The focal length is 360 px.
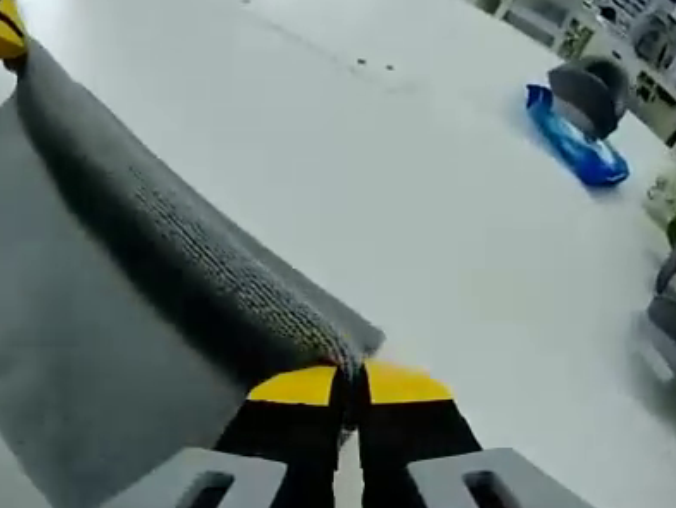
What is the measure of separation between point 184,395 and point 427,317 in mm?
138

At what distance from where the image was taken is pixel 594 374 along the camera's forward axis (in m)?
0.21

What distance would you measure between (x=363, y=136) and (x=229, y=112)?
0.11 m

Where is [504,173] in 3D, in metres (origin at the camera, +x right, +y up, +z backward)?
(0.156, 0.072, -0.309)

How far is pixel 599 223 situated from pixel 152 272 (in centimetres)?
39.8

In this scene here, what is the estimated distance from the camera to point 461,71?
0.41 m

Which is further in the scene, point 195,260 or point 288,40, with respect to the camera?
point 288,40

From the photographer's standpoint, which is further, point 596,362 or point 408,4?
point 408,4

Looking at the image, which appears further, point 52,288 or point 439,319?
point 439,319

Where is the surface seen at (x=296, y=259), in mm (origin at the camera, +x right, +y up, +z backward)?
(-24, -3, -209)

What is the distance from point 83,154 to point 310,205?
0.14 metres

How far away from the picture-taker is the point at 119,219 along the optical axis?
0.548 feet

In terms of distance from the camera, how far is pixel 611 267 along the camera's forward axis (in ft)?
0.92

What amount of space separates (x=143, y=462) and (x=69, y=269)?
10.8 centimetres

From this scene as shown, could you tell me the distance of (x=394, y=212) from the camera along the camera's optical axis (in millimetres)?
247

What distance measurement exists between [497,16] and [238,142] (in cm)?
240.5

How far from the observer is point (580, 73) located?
11.92 inches

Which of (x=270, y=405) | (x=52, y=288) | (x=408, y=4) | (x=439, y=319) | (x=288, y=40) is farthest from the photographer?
(x=408, y=4)

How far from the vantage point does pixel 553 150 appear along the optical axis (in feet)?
1.20

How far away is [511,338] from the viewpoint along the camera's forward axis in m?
0.21

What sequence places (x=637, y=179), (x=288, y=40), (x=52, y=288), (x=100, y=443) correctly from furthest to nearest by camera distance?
1. (x=637, y=179)
2. (x=288, y=40)
3. (x=52, y=288)
4. (x=100, y=443)

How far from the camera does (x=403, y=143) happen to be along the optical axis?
0.29 m

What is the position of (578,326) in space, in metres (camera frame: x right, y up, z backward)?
(0.182, -0.062, -0.232)
